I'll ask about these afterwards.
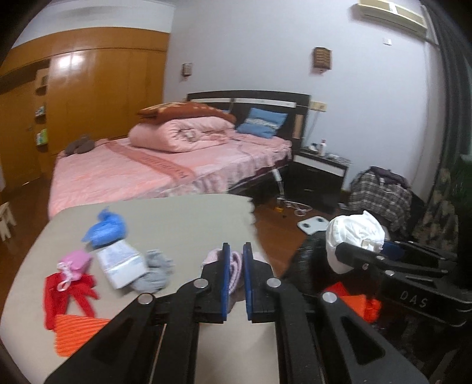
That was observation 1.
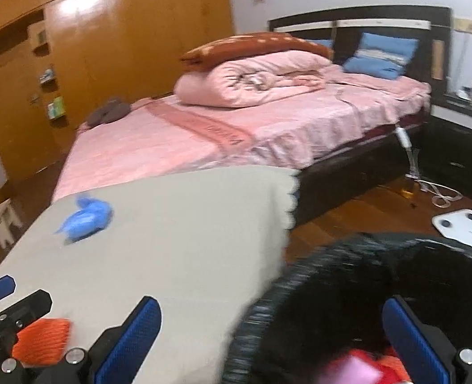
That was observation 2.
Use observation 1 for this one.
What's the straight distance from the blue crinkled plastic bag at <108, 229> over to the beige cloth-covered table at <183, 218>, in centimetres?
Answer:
17.2 cm
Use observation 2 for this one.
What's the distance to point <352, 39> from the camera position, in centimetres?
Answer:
168.0 cm
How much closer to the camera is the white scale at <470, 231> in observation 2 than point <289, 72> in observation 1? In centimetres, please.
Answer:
69.2 cm
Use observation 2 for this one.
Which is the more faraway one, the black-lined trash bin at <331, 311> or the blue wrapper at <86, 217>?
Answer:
the blue wrapper
